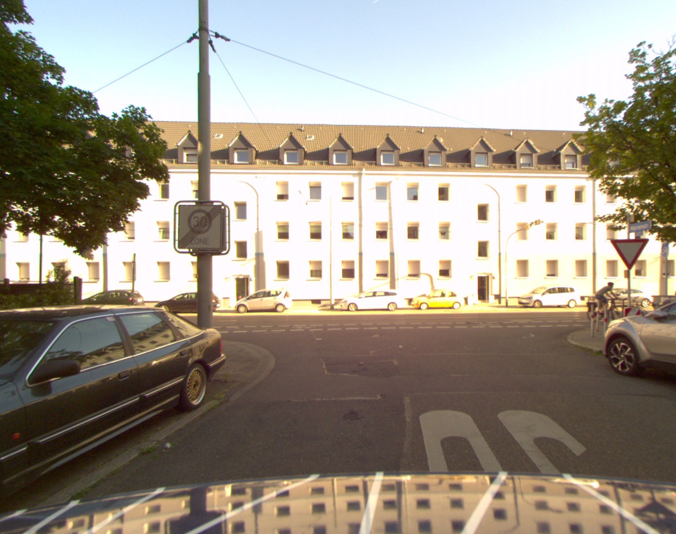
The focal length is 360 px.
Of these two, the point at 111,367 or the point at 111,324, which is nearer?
the point at 111,367

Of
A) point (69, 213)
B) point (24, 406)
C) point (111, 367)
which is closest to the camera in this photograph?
point (24, 406)

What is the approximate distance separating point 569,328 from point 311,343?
9938 millimetres

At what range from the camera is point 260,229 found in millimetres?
29330

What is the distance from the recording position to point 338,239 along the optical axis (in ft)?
94.9

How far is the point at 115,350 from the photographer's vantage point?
3869mm

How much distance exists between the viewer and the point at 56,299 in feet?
25.1

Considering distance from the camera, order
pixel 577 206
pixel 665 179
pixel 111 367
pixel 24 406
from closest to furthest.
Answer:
1. pixel 24 406
2. pixel 111 367
3. pixel 665 179
4. pixel 577 206

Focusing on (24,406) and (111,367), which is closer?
(24,406)

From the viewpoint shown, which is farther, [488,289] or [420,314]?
[488,289]

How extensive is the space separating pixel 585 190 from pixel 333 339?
92.5 ft

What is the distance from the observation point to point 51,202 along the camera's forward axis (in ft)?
21.9

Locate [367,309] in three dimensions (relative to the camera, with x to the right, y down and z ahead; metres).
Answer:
(2.19, 2.93, 25.04)

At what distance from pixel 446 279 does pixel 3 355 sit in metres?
27.6

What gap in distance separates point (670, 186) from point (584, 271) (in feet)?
58.5

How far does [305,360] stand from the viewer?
867 cm

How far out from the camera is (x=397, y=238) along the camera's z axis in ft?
94.4

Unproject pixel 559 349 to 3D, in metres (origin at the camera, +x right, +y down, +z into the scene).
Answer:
(5.91, 2.20, 8.94)

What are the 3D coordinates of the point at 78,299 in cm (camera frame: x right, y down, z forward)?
(-554, 75, 864)

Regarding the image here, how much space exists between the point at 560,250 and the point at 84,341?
105ft

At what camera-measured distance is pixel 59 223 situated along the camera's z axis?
8650 mm

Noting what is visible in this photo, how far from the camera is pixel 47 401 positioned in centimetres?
297

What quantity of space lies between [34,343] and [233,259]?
26.6 meters
